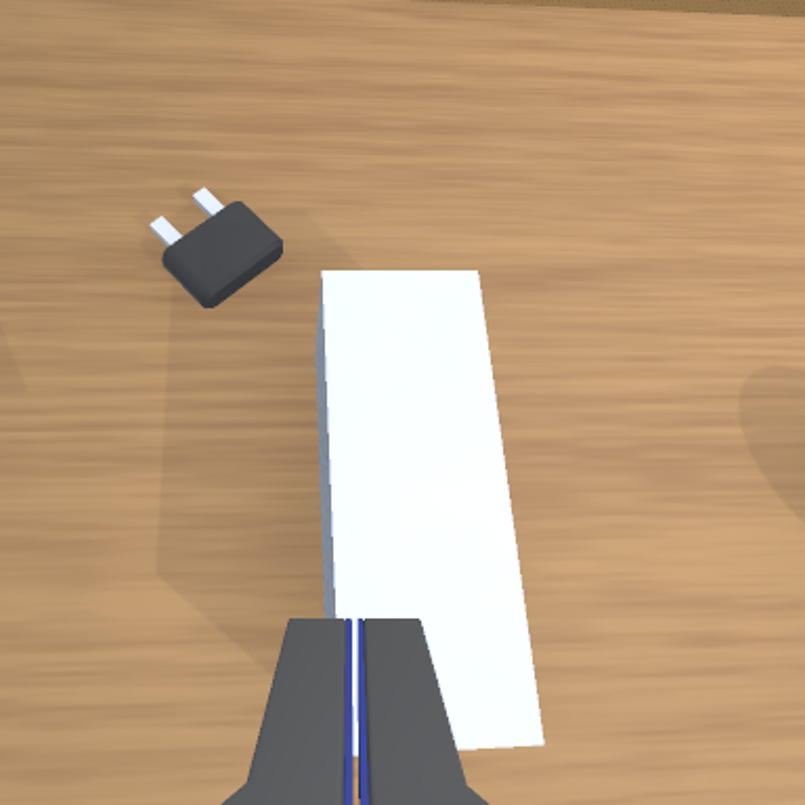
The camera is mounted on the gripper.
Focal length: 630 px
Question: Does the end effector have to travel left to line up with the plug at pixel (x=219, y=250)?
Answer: yes

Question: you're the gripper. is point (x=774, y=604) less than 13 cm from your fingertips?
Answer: no

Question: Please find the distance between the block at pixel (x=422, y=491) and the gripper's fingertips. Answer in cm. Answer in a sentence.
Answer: The fingertips are 7.5 cm from the block at pixel (x=422, y=491).

